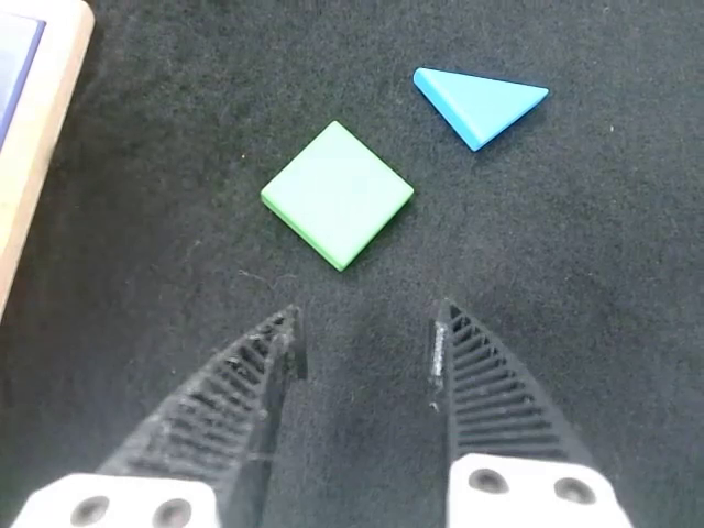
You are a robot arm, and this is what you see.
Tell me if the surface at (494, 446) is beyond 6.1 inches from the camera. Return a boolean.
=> false
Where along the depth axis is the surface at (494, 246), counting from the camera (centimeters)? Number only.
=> 17.0
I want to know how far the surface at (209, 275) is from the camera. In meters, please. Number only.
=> 0.157
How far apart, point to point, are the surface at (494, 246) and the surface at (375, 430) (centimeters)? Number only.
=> 7.2
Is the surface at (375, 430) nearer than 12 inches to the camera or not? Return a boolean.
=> true
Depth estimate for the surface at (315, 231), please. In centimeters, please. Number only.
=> 15.5
